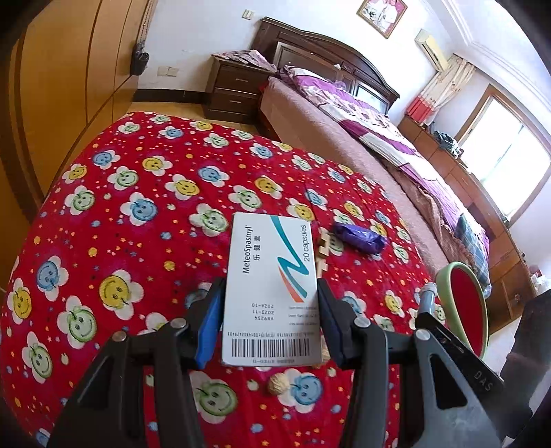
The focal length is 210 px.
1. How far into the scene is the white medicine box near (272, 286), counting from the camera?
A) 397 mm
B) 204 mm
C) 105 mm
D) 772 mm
C) 105 mm
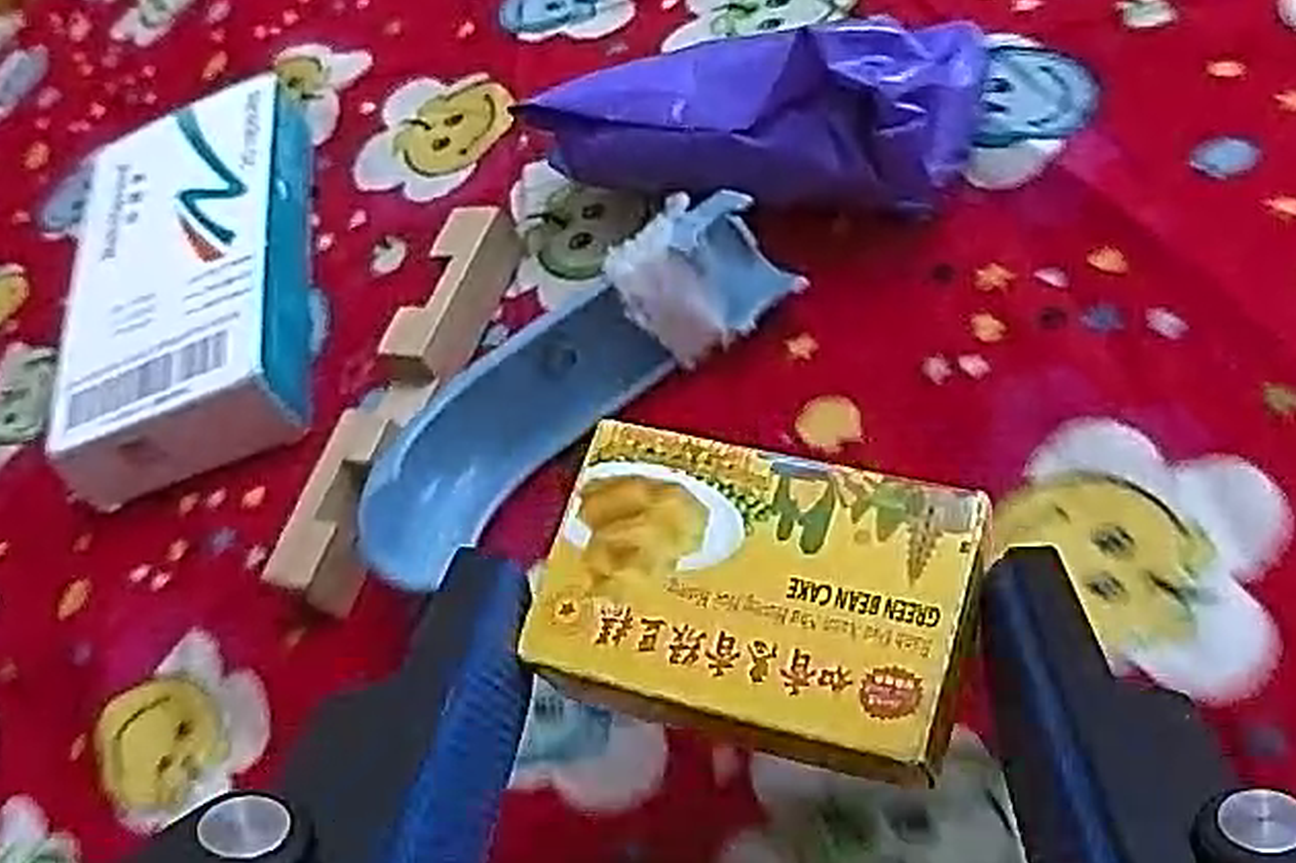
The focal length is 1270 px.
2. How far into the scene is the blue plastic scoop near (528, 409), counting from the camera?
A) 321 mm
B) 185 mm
B) 185 mm
